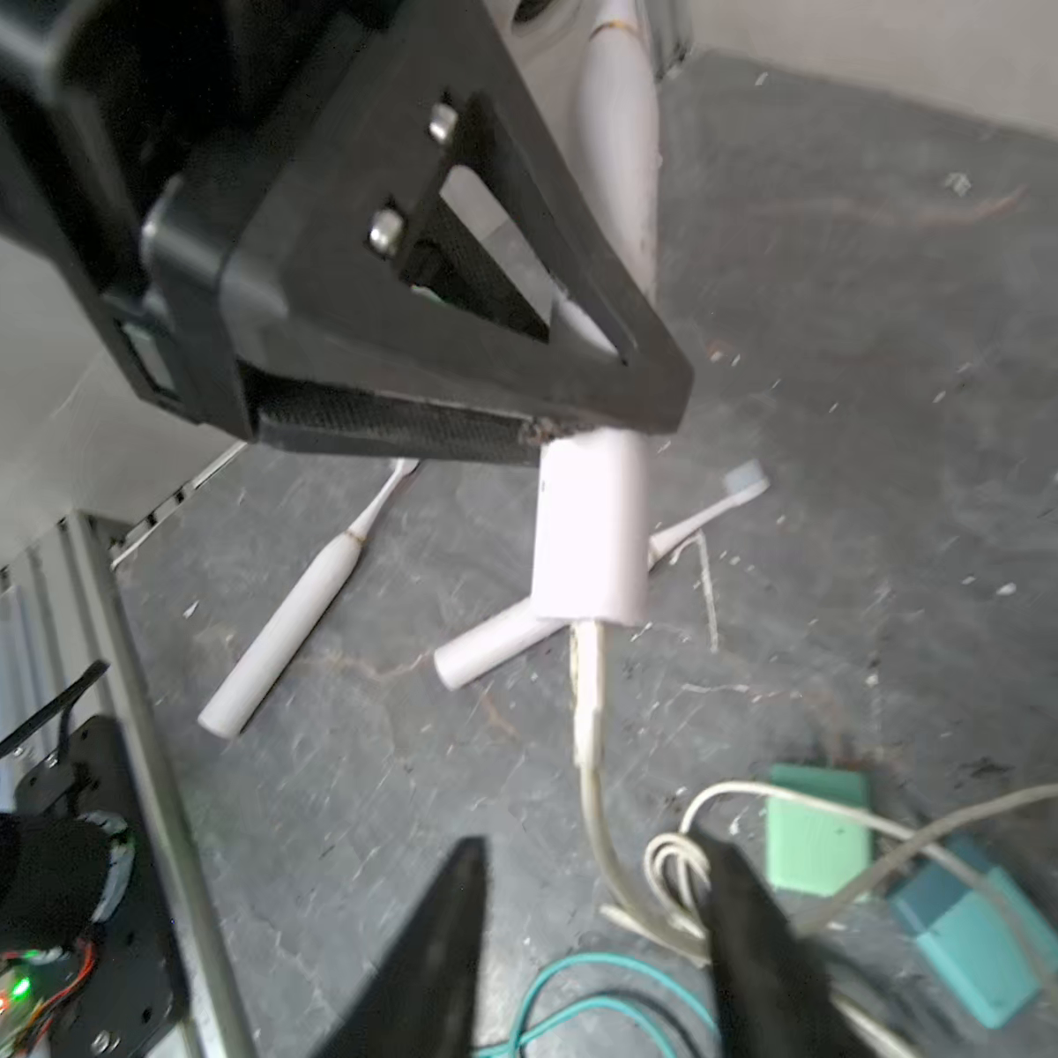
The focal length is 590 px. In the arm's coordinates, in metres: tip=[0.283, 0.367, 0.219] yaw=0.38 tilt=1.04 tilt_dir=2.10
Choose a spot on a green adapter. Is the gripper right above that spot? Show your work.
Green adapter: at (815, 844)
Where the gripper would land: (714, 905)
Offset right in the image ~ 0.044 m
Offset up in the image ~ 0.019 m
Image right, in the arm's axes = (cos(yaw), sin(yaw)) = (cos(0.38), sin(0.38)) = (0.929, 0.371)
Image up, in the arm's axes = (-sin(yaw), cos(yaw)) = (-0.371, 0.929)
Move = offset right * image right + offset up * image up = 0.044 * (0.929, 0.371) + 0.019 * (-0.371, 0.929) = (0.034, 0.034) m
New position = tip + move = (0.283, 0.367) + (0.034, 0.034) = (0.317, 0.401) m
Distance to move = sqrt(0.034**2 + 0.034**2) = 0.048 m
Lined up (within 0.02 m)? 0.048 >= 0.02, so no
